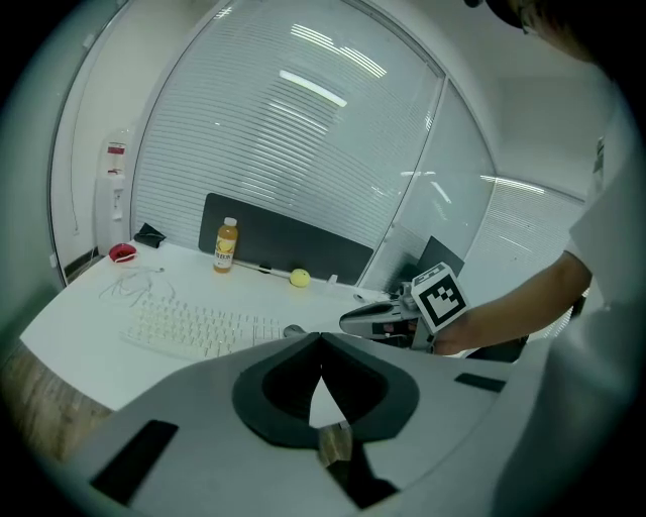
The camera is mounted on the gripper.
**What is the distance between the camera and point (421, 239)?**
0.832 meters.

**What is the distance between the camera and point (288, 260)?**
0.618 meters.

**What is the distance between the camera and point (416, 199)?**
0.703 meters.

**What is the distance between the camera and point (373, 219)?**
0.684 meters.

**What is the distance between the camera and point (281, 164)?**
0.480 meters.

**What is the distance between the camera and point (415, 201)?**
0.705 meters.

